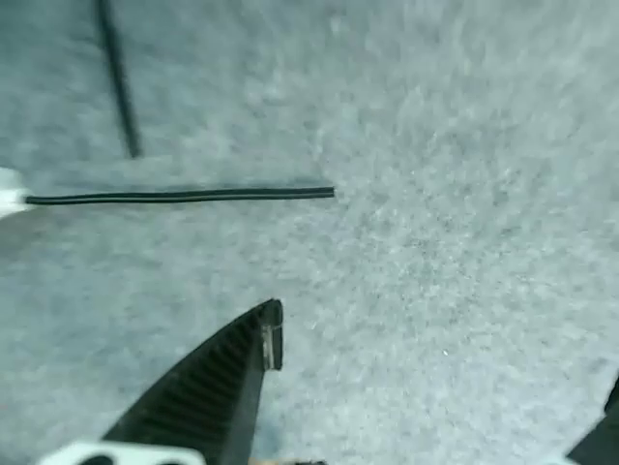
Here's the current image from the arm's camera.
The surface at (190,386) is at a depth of 9 centimetres.
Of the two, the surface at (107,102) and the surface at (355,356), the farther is the surface at (355,356).
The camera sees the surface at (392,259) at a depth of 21 centimetres.
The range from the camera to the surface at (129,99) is 18 centimetres.
